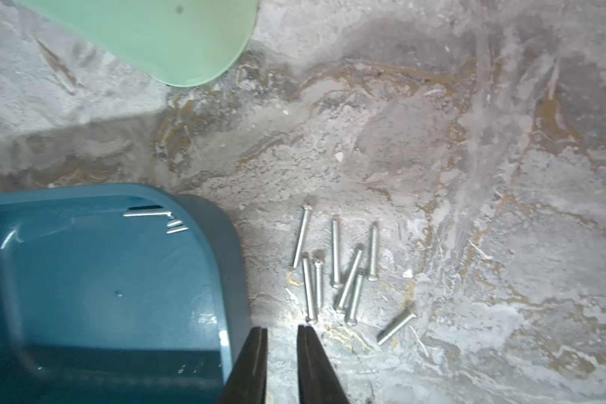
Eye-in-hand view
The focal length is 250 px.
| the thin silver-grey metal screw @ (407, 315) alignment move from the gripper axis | Right by 3.2 in, then down by 2.2 in. |
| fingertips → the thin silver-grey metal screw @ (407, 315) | 4.5 in. |
